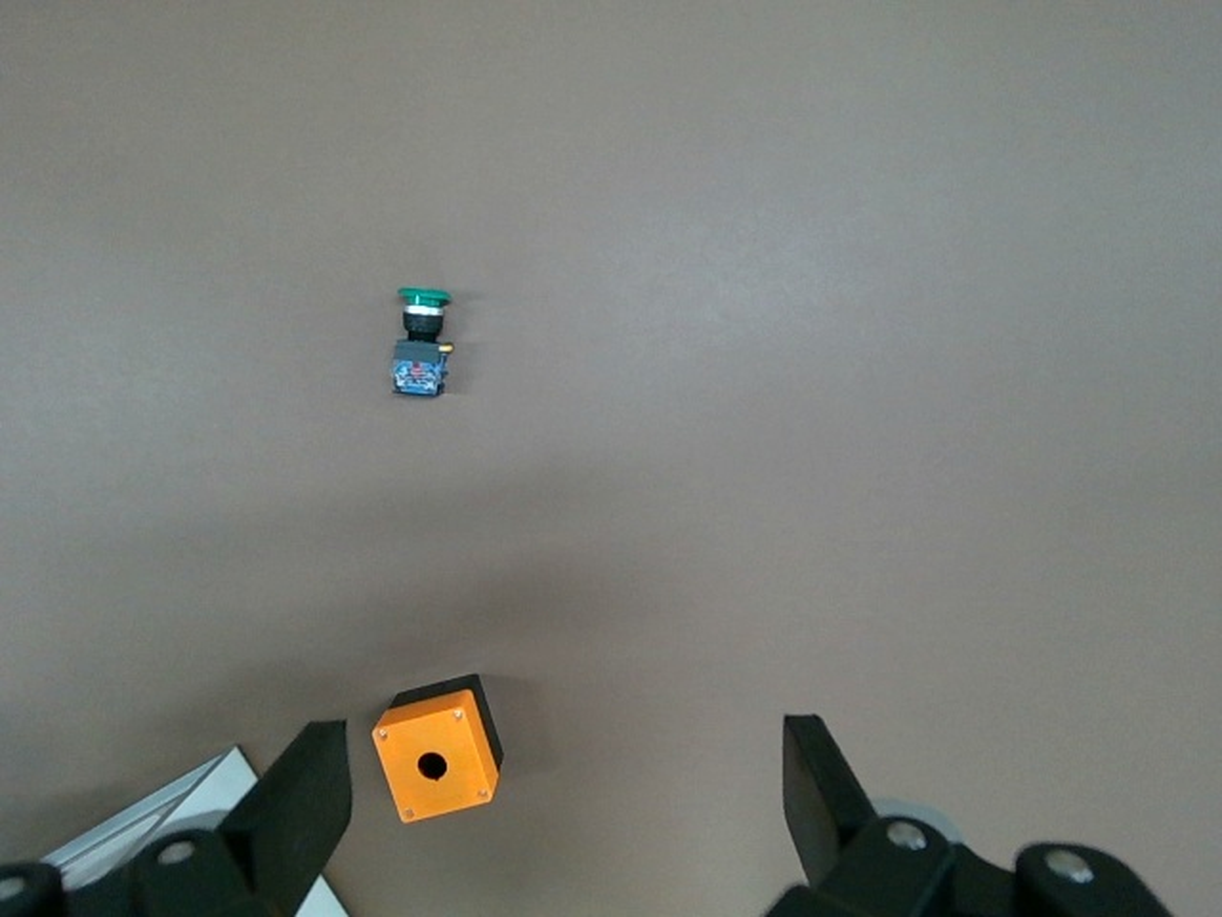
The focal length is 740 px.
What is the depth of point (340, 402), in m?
0.577
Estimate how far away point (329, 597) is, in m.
0.599
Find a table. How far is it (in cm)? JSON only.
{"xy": [860, 383], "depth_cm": 57.2}
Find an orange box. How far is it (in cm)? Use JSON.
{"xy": [436, 749], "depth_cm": 54.9}
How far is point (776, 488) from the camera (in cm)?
58.4
